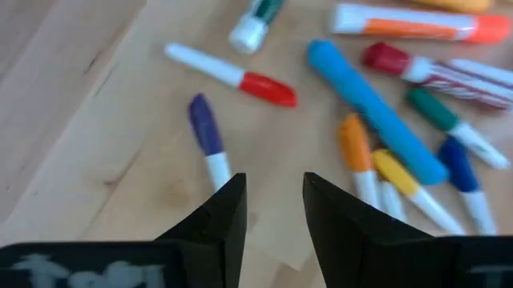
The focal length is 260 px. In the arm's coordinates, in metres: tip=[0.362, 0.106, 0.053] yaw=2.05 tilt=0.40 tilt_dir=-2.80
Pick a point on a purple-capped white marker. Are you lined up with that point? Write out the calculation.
Purple-capped white marker: at (207, 139)
Where the gripper would land: (266, 175)
Gap right in the image: about -0.037 m
Gap up in the image: about 0.022 m
Image right, in the arm's axes = (cos(yaw), sin(yaw)) = (cos(2.05), sin(2.05)) = (-0.461, 0.887)
Image up, in the arm's axes = (-sin(yaw), cos(yaw)) = (-0.887, -0.461)
Move = gap right * image right + gap up * image up = -0.037 * (-0.461, 0.887) + 0.022 * (-0.887, -0.461) = (-0.002, -0.043) m
Target = tip + move = (0.362, 0.106) + (-0.002, -0.043) = (0.360, 0.063) m
Length of the move = sqrt((-0.002)^2 + (-0.043)^2) = 0.043 m
Lined up (within 0.02 m)? 0.043 >= 0.02, so no
